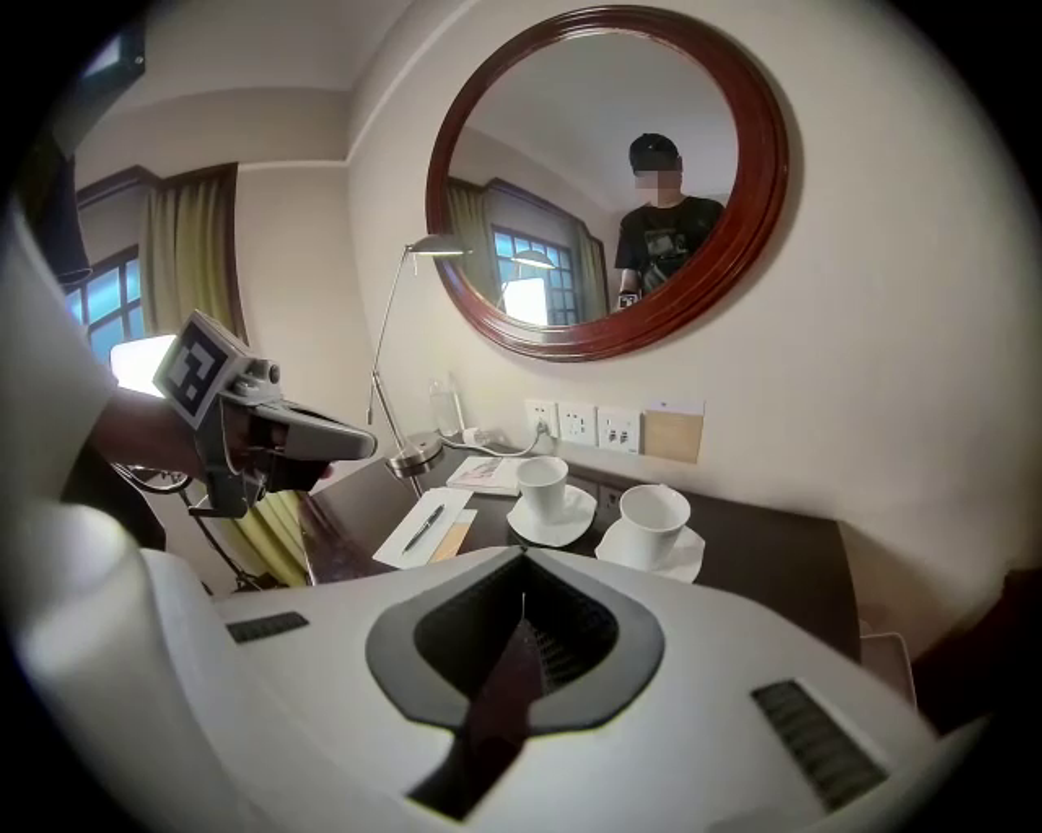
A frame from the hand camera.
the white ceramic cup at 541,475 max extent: 105 millimeters
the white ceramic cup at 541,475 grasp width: 62 millimeters
